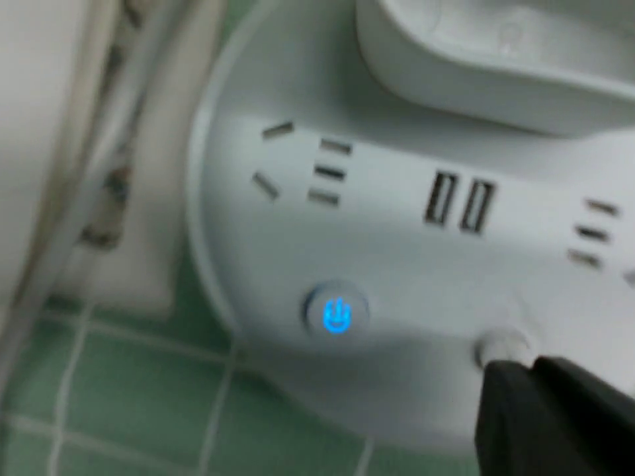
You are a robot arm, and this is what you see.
1. camera to the surface at (153, 63) distance pls
A) 15cm
B) 8cm
C) 28cm
A)
2. Find the distance between the surface at (341, 278) and the camera.
A) 15cm
B) 9cm
C) 23cm
A)
3. So how far away from us is the surface at (73, 140) in this picture?
A) 5cm
B) 15cm
C) 10cm
D) 7cm
B)
4. Is the gap between the camera and the surface at (451, 411) smaller than 8cm?
A) No
B) Yes
A)
5. how far away is the surface at (228, 226) from the camera in this shot
A) 15cm
B) 10cm
A)
